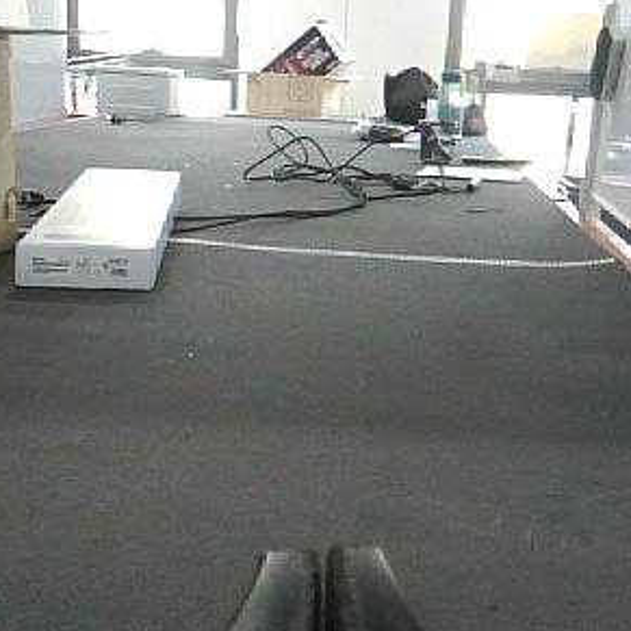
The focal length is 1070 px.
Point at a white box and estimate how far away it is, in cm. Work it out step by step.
Location: (100, 241)
Opposite edges: (34, 226), (170, 230)
Size in pixels = √((170 − 34)² + (230 − 226)²) = 136 px
True size ≈ 14.9 cm
Distance from the camera = focal length × true size ÷ size in pixels = 1070 × 14.9 ÷ 136 = 117.2 cm
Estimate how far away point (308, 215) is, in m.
1.615
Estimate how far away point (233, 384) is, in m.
0.838
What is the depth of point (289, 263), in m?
1.287
